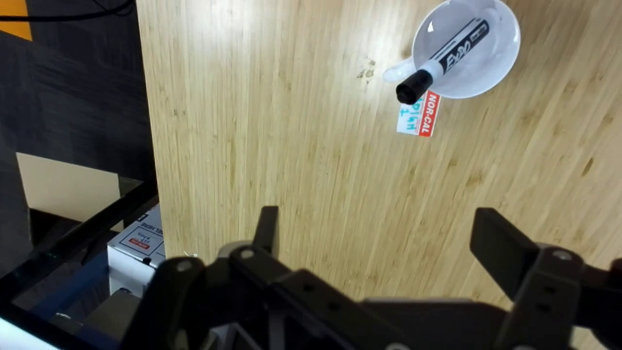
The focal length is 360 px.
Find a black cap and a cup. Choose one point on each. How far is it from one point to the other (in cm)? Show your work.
Black cap: at (415, 85), depth ≈ 25.0 cm
Cup: at (484, 66), depth ≈ 26.3 cm
Gap in the image plane ≈ 5.7 cm
Depth gap = 26.3 - 25.0 = 1.3 cm
Straight-line distance = √(gap in the image plane² + depth gap²) = √(5.7² + 1.3²) = 5.8 cm
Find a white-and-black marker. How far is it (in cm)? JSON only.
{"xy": [450, 54], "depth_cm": 26.3}
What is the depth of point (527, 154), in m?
0.358
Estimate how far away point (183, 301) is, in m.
0.092
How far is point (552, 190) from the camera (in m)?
0.366
